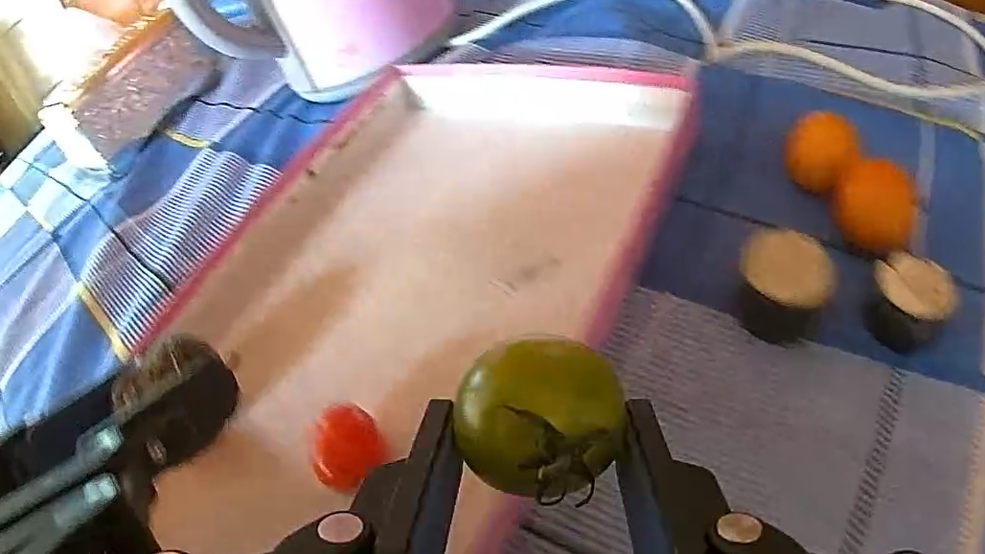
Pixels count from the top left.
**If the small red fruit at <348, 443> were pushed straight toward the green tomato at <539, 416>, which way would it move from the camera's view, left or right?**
right

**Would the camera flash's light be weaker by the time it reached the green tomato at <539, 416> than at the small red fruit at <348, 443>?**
no

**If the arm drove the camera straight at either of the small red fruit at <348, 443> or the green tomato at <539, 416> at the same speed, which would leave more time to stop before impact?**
the small red fruit

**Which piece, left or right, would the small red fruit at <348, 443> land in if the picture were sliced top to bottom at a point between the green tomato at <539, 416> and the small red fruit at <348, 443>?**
left

